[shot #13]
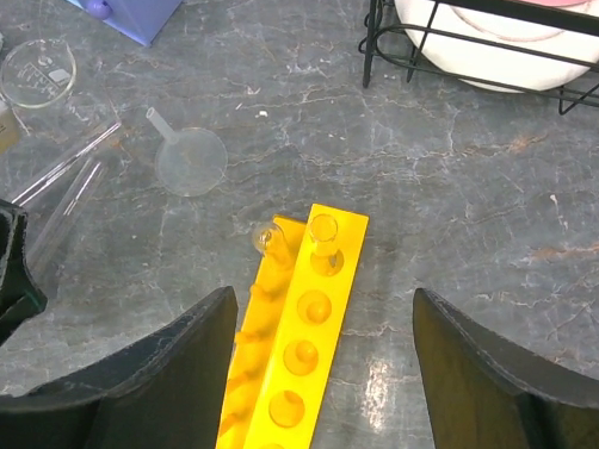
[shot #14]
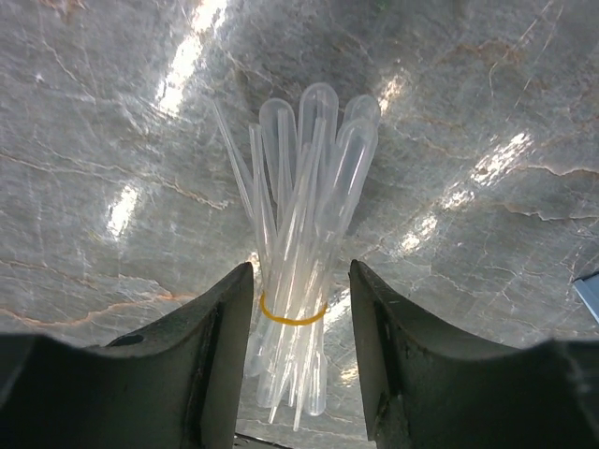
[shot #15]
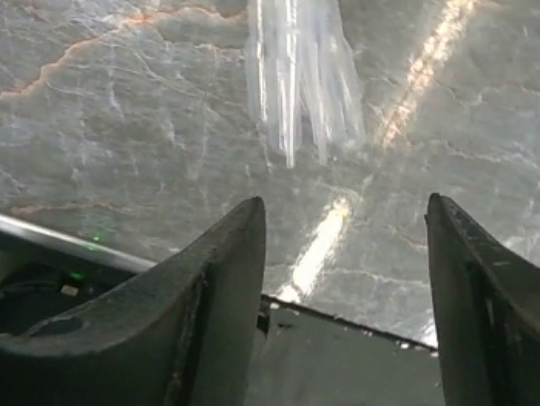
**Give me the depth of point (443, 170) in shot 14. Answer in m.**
0.141 m

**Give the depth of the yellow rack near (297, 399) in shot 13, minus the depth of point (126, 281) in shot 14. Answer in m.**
0.105 m

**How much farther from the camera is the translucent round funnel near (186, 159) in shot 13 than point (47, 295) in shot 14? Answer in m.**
0.234 m

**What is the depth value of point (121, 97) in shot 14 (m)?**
0.124 m

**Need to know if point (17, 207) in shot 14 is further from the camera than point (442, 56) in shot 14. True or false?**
True

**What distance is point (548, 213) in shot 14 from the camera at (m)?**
0.153 m

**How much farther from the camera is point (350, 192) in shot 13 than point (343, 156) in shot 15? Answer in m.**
0.145 m

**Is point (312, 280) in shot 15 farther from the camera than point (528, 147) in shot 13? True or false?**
False

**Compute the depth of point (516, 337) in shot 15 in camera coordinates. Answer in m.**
0.071 m

